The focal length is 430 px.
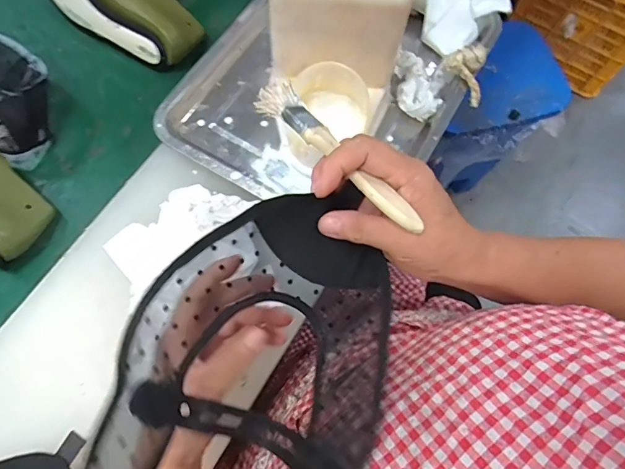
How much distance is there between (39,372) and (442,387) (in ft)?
1.209

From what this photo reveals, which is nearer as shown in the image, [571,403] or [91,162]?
[571,403]

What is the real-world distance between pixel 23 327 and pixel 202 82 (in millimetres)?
330

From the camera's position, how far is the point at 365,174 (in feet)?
0.917

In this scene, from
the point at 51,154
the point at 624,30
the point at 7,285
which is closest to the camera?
the point at 7,285

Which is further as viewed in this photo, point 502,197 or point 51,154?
point 502,197

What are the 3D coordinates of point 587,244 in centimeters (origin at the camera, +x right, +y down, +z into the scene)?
(21.8, 0.8, 34.0)

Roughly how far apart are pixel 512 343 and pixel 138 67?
1.905ft

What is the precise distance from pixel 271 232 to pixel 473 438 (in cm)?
16.8

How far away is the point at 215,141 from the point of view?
0.500 m

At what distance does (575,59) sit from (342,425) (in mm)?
1677

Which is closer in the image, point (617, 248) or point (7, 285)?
point (617, 248)

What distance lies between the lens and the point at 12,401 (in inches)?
15.50

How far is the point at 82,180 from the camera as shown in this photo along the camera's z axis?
53.7cm

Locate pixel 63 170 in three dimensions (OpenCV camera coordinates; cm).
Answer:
(-31.4, -8.1, 53.9)

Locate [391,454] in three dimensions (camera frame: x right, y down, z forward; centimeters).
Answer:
(4.5, 12.7, 24.6)

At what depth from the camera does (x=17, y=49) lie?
1.757 ft

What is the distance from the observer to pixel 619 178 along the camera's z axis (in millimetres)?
1571

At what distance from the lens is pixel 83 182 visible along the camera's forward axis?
53.7 centimetres

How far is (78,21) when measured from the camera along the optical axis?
604 millimetres

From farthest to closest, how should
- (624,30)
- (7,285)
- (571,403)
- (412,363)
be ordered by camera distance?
(624,30), (7,285), (412,363), (571,403)

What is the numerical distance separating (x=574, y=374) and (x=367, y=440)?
0.396 ft

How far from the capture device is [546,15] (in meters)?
1.423
